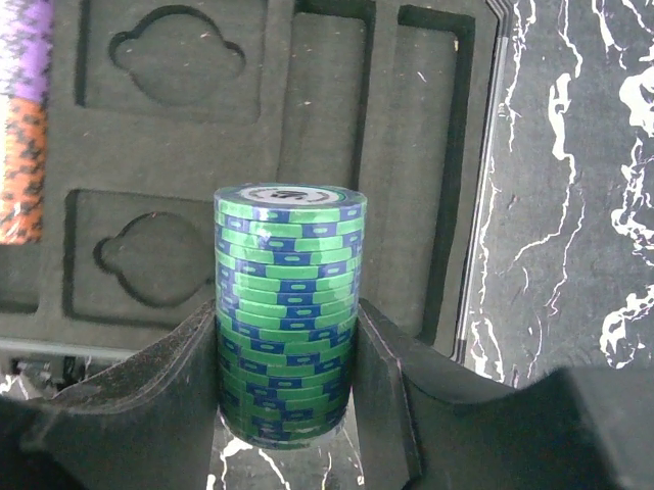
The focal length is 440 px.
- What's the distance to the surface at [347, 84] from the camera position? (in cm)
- The surface at [347, 84] sits about 24.1 centimeters away.
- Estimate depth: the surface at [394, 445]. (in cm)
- It's roughly 8.3 centimeters from the lens.
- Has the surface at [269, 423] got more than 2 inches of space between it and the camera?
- yes
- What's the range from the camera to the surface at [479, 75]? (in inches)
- The camera is 9.0 inches from the surface at [479, 75].
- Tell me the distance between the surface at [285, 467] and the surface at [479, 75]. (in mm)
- I get 262 millimeters.
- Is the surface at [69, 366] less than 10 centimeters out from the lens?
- no
